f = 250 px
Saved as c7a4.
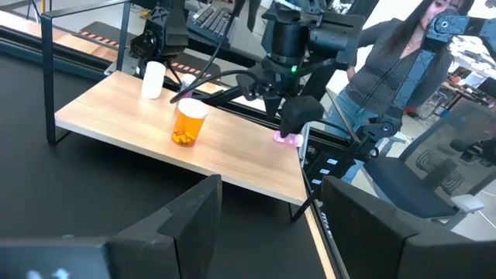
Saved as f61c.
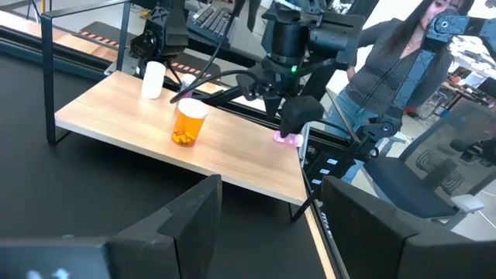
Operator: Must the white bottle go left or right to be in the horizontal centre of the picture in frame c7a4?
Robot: right
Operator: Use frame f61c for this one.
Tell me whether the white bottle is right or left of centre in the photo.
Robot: left
